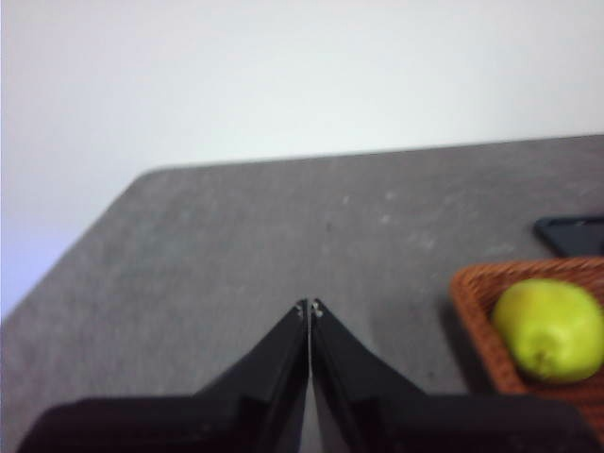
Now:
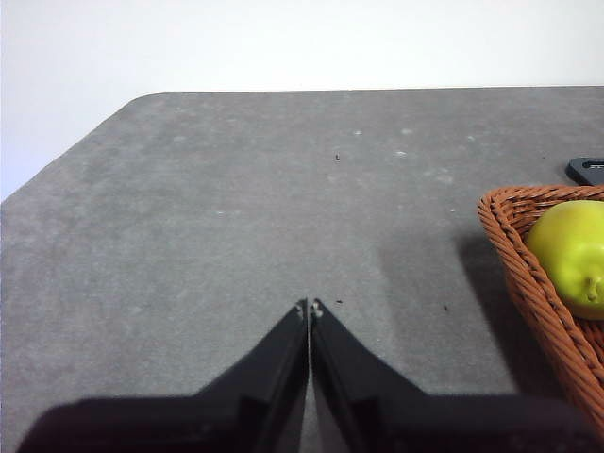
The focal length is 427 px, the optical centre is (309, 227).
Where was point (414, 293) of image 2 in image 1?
[402, 361]
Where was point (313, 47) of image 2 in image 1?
[302, 120]
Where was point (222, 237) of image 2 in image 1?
[230, 315]
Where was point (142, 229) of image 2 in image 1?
[158, 311]
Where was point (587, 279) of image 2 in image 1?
[539, 355]
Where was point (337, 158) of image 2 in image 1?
[328, 227]
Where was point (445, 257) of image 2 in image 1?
[428, 324]
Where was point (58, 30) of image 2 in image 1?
[69, 118]
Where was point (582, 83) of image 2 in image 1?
[549, 136]
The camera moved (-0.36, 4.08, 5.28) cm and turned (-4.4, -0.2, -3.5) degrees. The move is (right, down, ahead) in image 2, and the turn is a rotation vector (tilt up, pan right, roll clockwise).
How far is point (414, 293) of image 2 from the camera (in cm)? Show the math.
In image 1: (402, 361)
Lens distortion: small
Without the rotation = (402, 361) rotated by (4.4, 0.2, 3.5) degrees = (394, 331)
Parallax in y = 331 − 293 = 38 px
Pixels from centre = 331 − 227 = 104 px
Depth = (focal length × move down − pixels from centre × move ahead) / parallax = (427 × 4.08 − 104 × 5.28) / 38 = (1742.16 − 549.12) / 38 = 1193.04 / 38 = 31.4 cm
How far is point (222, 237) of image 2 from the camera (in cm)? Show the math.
In image 1: (230, 315)
Lens distortion: small
Without the rotation = (230, 315) rotated by (4.4, 0.2, 3.5) degrees = (228, 276)
Parallax in y = 276 − 237 = 39 px
Pixels from centre = 276 − 227 = 49 px
Depth = (focal length × move down − pixels from centre × move ahead) / parallax = (427 × 4.08 − 49 × 5.28) / 39 = (1742.16 − 258.72) / 39 = 1483.44 / 39 = 38.0 cm
